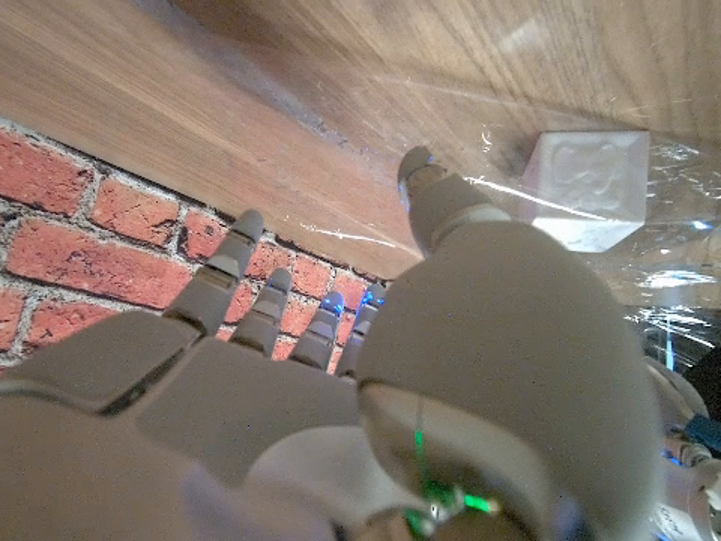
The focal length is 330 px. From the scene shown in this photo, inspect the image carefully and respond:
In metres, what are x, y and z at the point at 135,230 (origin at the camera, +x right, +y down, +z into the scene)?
(-0.273, -0.045, 0.381)

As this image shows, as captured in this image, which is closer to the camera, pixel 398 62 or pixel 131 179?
pixel 398 62

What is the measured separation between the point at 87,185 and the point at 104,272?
91 millimetres

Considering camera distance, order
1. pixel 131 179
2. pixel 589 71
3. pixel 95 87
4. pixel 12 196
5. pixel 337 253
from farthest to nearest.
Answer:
1. pixel 337 253
2. pixel 131 179
3. pixel 12 196
4. pixel 95 87
5. pixel 589 71

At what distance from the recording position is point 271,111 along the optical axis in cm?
23.5

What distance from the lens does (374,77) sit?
19.3cm

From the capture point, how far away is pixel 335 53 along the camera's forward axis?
181 millimetres

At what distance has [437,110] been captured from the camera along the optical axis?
21.3 cm

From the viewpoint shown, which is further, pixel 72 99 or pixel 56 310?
pixel 56 310

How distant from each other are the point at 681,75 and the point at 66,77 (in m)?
0.366

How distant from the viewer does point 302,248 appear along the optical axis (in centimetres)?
58.1

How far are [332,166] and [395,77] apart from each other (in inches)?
4.50

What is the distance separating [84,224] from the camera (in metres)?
0.343

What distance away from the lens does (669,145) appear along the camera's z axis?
0.216 metres

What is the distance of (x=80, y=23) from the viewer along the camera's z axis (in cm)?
18.0

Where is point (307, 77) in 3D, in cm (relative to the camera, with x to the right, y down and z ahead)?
(-3.2, -10.5, 19.9)

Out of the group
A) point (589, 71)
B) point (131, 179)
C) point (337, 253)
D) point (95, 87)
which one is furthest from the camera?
point (337, 253)

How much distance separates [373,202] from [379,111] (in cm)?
13.7

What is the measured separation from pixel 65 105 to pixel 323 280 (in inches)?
16.77

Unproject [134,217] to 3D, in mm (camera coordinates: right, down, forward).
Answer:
(-274, -59, 380)

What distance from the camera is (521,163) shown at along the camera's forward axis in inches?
9.96

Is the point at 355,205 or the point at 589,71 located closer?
the point at 589,71
